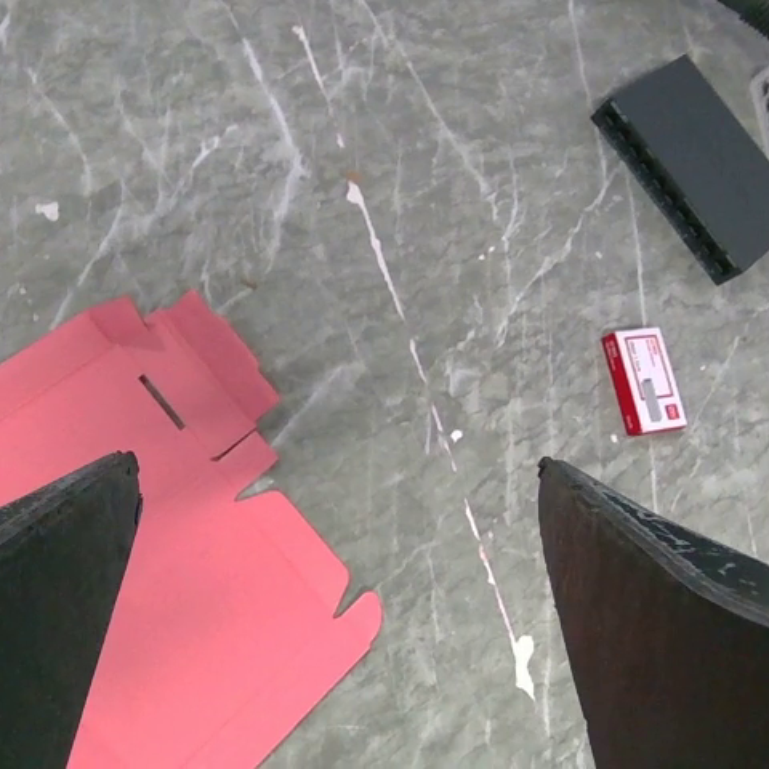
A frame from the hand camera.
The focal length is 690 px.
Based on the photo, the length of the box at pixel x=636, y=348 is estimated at 67 millimetres.
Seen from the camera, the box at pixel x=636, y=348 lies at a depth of 451 millimetres.
